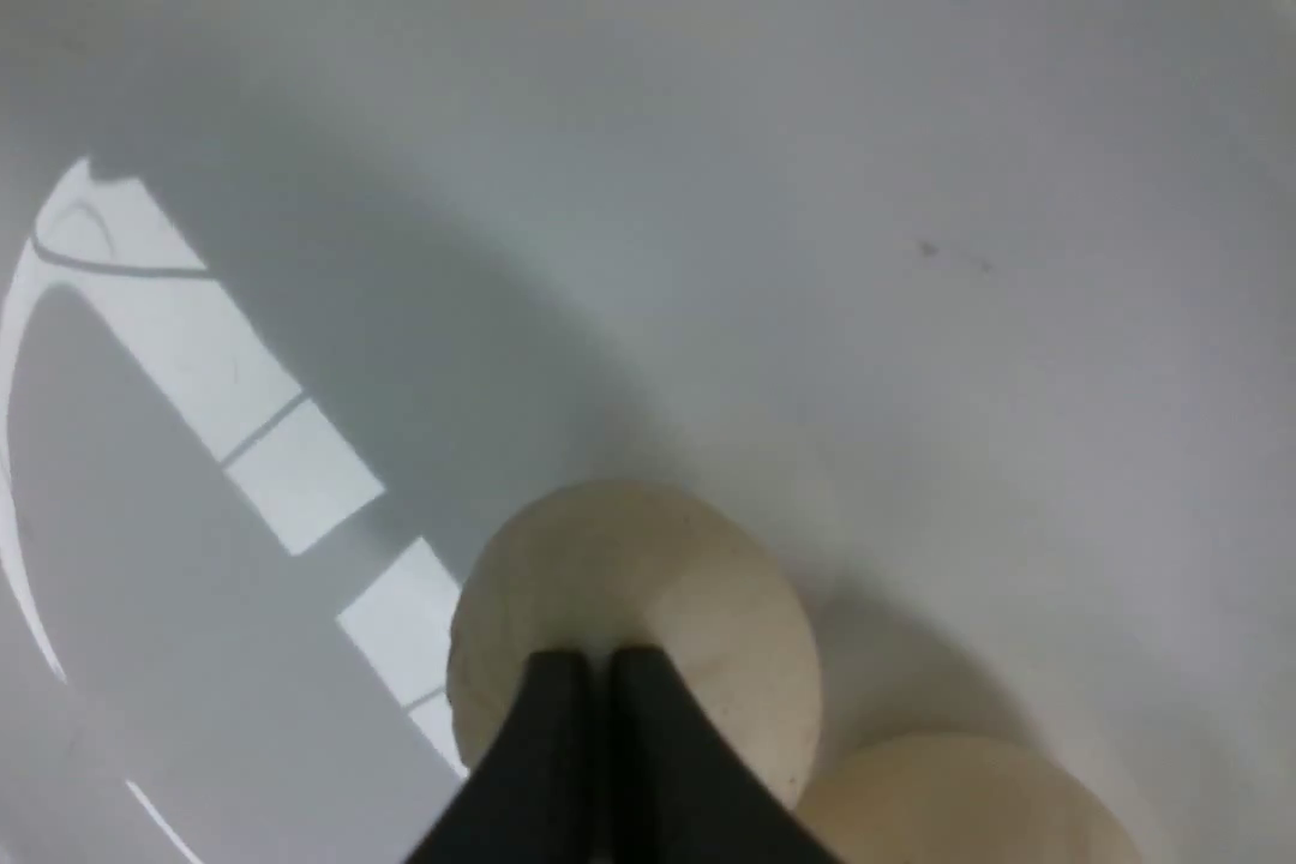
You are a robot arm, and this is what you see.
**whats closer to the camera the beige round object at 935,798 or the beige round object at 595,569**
beige round object at 595,569

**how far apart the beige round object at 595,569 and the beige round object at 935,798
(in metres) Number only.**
0.060

